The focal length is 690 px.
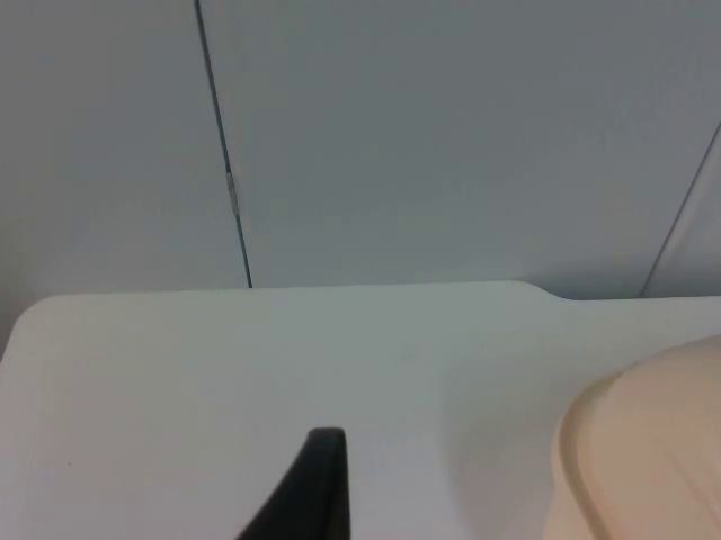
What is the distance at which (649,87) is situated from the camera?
0.53 m

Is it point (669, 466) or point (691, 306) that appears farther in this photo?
point (691, 306)

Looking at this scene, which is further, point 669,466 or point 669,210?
point 669,210

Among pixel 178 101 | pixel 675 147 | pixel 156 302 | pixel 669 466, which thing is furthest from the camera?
pixel 156 302

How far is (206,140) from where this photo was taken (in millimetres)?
538

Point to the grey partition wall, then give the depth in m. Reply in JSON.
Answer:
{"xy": [451, 135], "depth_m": 0.551}

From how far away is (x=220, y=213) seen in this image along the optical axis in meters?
0.60

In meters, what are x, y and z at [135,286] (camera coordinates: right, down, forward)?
(-0.220, 0.004, 0.666)

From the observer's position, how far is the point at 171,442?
22.35 inches

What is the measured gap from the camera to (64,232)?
0.61m

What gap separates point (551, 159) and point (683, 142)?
4.25 inches

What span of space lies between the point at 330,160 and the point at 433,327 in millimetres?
193

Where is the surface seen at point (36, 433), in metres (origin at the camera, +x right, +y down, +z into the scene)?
(-0.270, 0.124, 0.573)

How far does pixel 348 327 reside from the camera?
2.139 feet

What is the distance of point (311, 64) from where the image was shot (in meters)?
0.49

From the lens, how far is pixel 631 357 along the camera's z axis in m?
0.63

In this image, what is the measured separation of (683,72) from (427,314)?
296mm

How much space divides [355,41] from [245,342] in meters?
0.29
